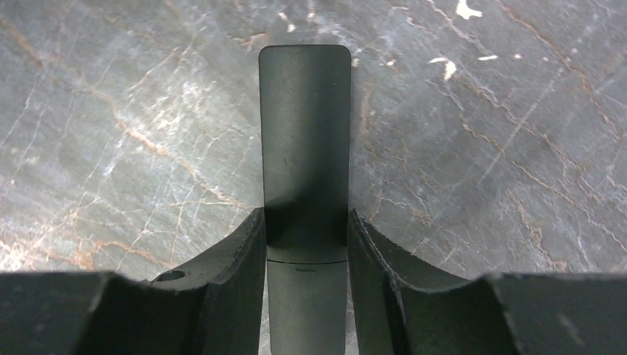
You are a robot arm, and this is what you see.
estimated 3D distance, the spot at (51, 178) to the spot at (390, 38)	170 millimetres
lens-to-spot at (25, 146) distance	147 millimetres
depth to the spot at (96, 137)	147 millimetres
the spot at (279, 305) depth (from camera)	151 millimetres
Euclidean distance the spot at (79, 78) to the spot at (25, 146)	42 millimetres
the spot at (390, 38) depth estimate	138 millimetres
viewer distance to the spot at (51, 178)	151 millimetres
